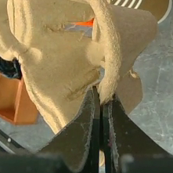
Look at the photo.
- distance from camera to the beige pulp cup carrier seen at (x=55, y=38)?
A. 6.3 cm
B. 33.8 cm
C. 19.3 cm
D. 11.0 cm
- C
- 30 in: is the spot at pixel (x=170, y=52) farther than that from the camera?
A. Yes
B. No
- B
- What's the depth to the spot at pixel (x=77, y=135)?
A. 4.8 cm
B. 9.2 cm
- B
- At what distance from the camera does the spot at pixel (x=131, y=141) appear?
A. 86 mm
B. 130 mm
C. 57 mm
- A
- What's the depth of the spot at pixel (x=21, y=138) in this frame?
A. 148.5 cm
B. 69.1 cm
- B
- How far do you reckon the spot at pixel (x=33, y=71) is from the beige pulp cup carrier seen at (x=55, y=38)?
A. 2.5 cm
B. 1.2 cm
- A
